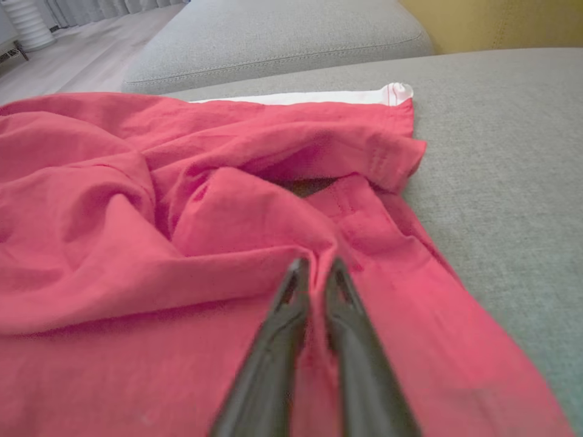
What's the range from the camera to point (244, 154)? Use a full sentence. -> The range from the camera to point (244, 154) is 12.6 cm.
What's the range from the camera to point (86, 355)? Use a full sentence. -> The range from the camera to point (86, 355) is 10.3 cm.
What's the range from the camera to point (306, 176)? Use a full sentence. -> The range from the camera to point (306, 176) is 13.8 cm.
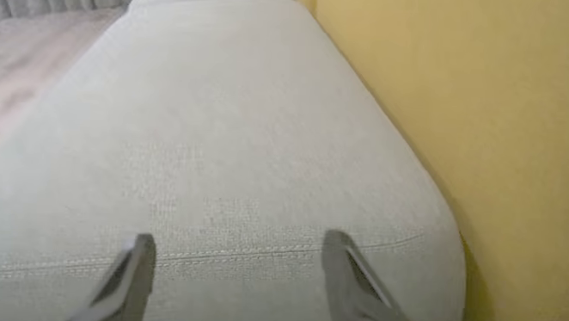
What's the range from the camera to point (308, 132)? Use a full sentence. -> The range from the camera to point (308, 132) is 51.5 cm.
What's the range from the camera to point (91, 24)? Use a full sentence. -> The range from the camera to point (91, 24) is 268.6 cm.
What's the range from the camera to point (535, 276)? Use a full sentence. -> The range from the camera to point (535, 276) is 38.8 cm.
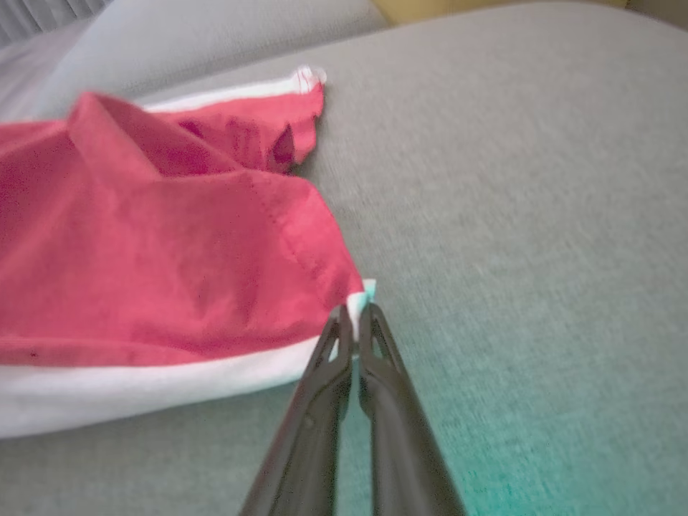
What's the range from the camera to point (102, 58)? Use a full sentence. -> The range from the camera to point (102, 58) is 52.6 cm.
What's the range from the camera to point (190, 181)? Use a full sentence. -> The range from the camera to point (190, 181) is 11.3 cm.
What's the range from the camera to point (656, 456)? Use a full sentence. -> The range from the camera to point (656, 456) is 9.2 cm.
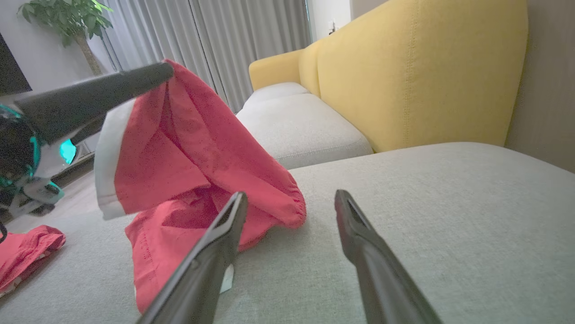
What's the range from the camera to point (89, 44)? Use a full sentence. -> The range from the camera to point (89, 44) is 269.2 cm.
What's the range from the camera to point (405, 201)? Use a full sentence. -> The range from the camera to point (405, 201) is 27.5 cm.
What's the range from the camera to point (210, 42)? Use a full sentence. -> The range from the camera to point (210, 42) is 315.8 cm.
